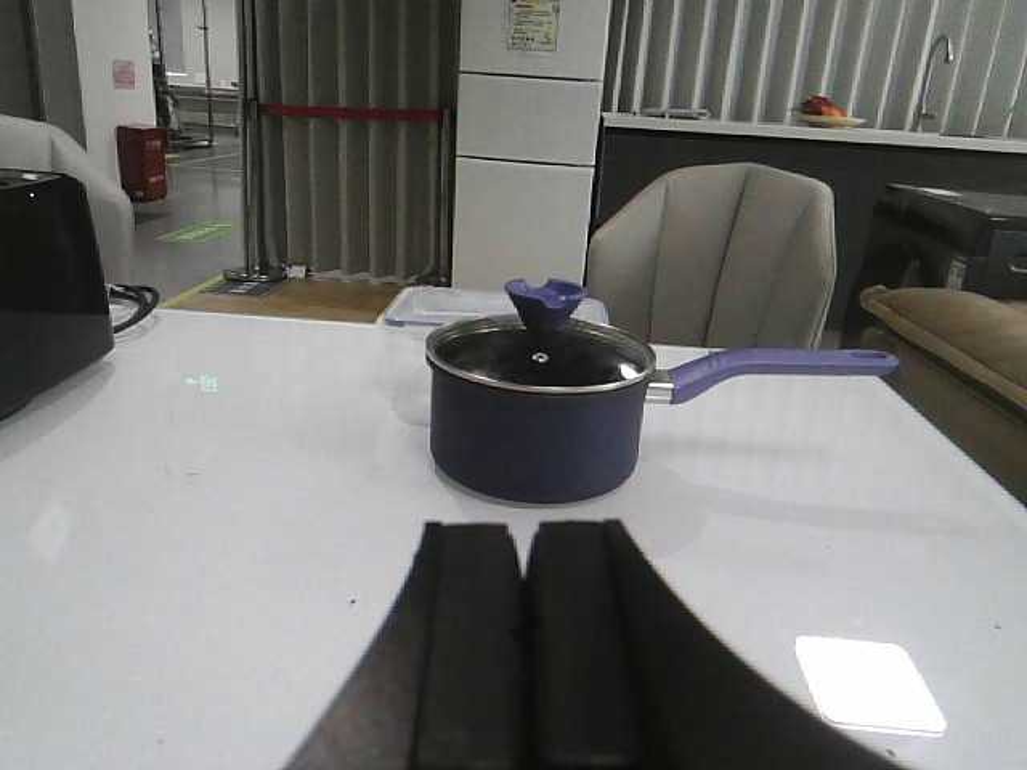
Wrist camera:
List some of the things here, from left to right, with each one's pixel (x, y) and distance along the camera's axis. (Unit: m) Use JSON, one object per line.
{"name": "beige chair", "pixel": [24, 143], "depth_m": 1.584}
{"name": "black appliance", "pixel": [55, 321], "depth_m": 0.658}
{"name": "dark blue saucepan", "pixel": [539, 403], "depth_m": 0.519}
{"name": "beige chair", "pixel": [732, 254], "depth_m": 1.561}
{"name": "black appliance", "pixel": [970, 241], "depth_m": 1.698}
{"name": "brown cushion", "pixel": [982, 339], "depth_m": 1.350}

